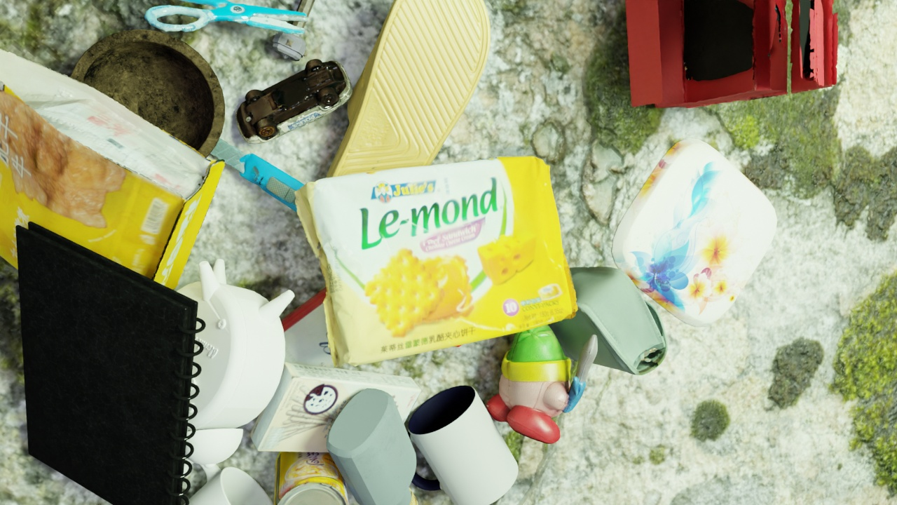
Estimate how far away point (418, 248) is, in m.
0.54
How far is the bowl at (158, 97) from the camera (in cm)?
56.0
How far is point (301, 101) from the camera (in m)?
0.58
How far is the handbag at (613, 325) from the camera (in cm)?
66.5
